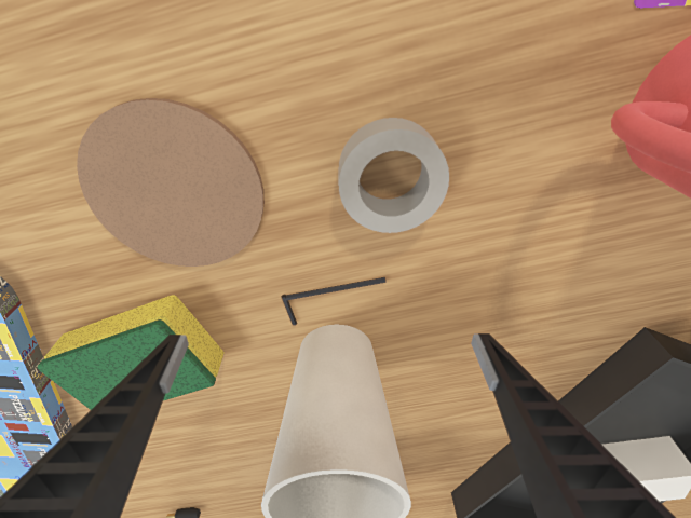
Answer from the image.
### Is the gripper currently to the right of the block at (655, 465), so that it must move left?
no

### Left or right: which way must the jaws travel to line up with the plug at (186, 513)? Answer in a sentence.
Horizontally, the plug at (186, 513) is offset from the gripper to the left.

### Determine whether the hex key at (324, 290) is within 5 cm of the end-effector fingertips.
no

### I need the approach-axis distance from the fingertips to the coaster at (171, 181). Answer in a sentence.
In the pointing direction, the distance still to close between the jaws and the coaster at (171, 181) is 75 mm.

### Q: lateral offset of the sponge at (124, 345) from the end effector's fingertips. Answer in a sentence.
The left/right displacement of the sponge at (124, 345) relative to the tool tip is 117 mm left.

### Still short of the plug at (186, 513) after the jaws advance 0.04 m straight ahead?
yes

